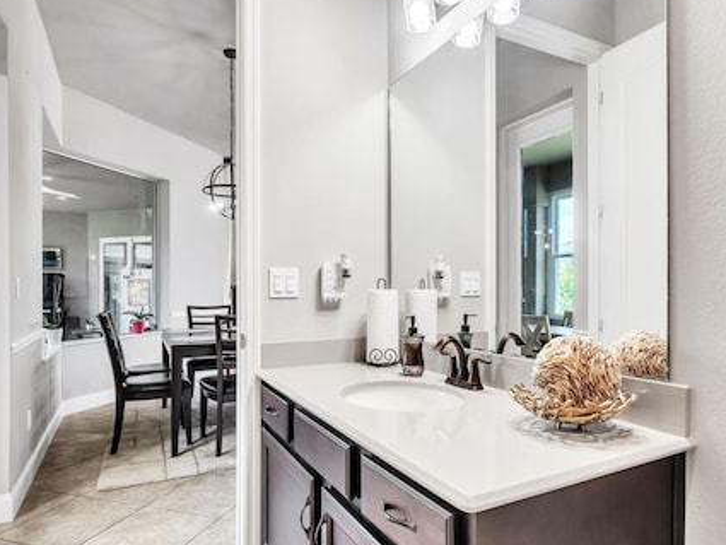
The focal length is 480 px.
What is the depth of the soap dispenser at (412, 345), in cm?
171.5
